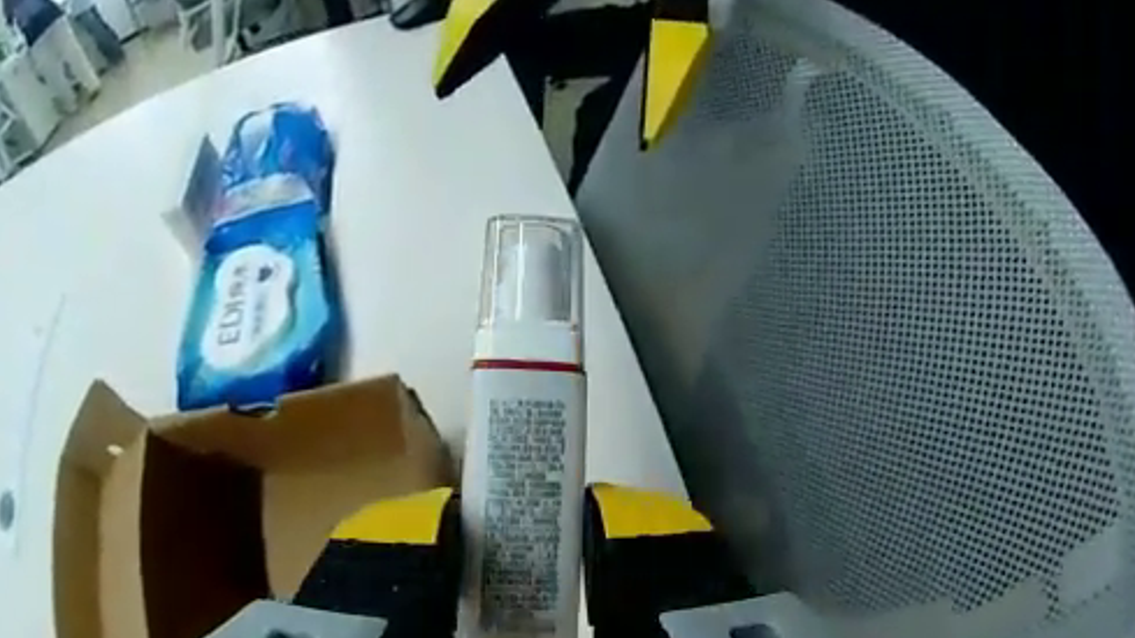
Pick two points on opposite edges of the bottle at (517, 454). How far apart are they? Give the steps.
Physical size: about 2.7 cm
Edge pixels: (464, 452), (585, 457)
Size in pixels = sqrt((585 - 464)^2 + (457 - 452)^2) = 121 px
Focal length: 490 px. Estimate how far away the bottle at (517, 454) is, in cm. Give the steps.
Distance = focal length * physical size / size in pixels = 490 * 2.7 / 121 = 10.9 cm
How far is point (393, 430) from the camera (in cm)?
24.9
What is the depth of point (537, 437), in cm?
10.5
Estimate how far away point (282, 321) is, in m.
0.302
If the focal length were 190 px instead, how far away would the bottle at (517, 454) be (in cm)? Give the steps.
Distance = focal length * physical size / size in pixels = 190 * 2.7 / 121 = 4.2 cm
